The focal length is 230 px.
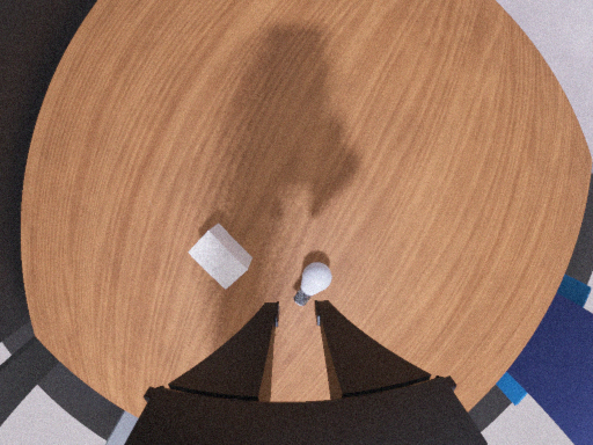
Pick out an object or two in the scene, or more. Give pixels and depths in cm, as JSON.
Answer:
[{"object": "bulb", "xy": [313, 282], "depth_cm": 18.9}, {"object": "block", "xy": [221, 256], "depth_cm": 17.8}]

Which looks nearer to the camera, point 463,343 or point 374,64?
point 374,64

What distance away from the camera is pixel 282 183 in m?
0.197

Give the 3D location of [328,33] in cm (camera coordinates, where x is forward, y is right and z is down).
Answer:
(16.9, 3.1, -18.4)

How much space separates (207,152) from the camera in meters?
0.189

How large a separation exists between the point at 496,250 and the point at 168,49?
0.456 m

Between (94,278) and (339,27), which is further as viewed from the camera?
(94,278)

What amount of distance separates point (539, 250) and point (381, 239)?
1.092ft

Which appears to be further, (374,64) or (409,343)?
(409,343)

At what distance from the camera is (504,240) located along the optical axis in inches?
8.73

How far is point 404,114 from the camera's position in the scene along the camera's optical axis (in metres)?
0.188

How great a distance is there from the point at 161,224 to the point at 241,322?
13.0cm

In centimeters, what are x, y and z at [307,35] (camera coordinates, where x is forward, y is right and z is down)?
(16.9, 1.1, -17.9)

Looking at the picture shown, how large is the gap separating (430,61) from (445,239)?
7.73 inches

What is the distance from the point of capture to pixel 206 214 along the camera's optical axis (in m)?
0.200

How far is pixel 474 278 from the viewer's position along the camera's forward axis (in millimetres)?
229

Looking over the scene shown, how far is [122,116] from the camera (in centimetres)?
17.4

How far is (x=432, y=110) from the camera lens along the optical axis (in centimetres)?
18.8
